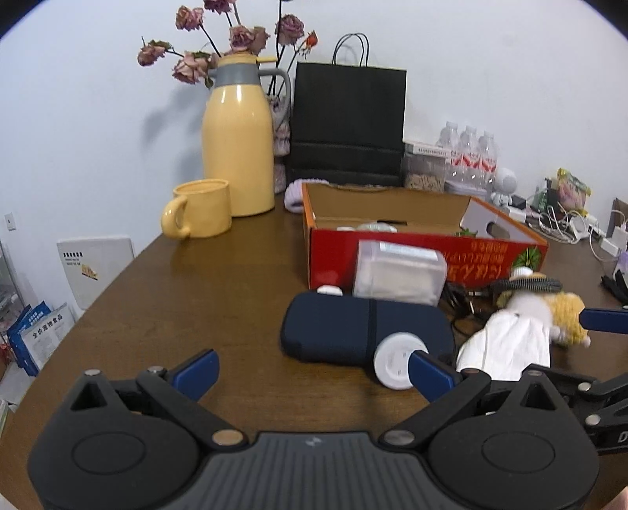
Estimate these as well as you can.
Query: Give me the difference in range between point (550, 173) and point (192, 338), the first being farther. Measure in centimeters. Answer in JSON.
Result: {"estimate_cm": 44.5}
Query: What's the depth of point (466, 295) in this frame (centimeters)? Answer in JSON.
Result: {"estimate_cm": 28.1}
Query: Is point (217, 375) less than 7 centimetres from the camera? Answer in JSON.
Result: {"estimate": false}
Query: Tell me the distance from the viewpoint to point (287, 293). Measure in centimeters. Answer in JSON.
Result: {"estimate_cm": 30.7}
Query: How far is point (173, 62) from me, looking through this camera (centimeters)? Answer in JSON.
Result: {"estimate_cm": 55.5}
